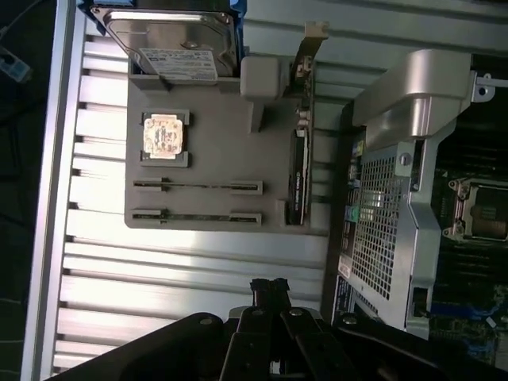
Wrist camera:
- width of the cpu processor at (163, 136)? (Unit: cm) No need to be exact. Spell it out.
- Four centimetres.
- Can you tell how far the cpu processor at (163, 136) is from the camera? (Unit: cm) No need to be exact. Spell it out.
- Thirty-five centimetres.
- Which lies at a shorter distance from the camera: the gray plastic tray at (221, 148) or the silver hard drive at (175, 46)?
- The silver hard drive.
